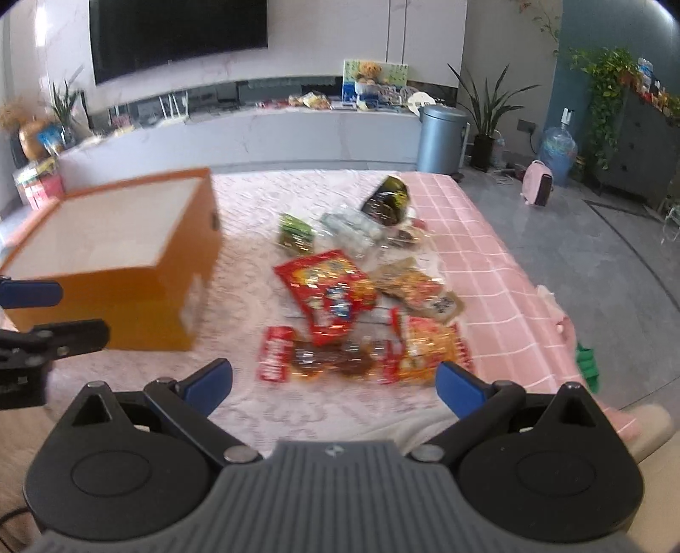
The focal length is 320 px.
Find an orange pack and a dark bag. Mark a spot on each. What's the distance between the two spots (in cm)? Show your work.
Orange pack: pixel (429, 349), depth ≈ 26.9 cm
Dark bag: pixel (387, 200), depth ≈ 44.7 cm
Offset in the image plane ≈ 18.0 cm
Depth offset = 44.7 - 26.9 = 17.8 cm
Total distance = √(offset in the image plane² + depth offset²) = √(18.0² + 17.8²) = 25.3 cm
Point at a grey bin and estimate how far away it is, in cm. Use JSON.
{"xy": [442, 138], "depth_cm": 147.0}
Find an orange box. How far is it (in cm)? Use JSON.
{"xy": [128, 298], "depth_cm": 24.6}
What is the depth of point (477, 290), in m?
0.390
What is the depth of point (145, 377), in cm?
28.2
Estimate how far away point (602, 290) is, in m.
1.009
